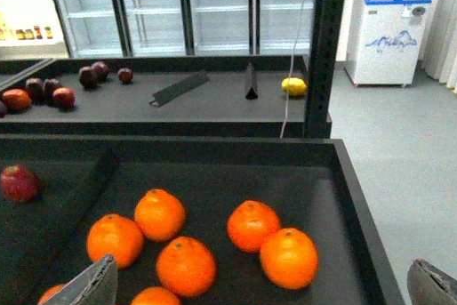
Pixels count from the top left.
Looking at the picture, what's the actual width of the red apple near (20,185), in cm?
10.2 cm

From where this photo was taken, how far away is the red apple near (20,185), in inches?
32.3 in

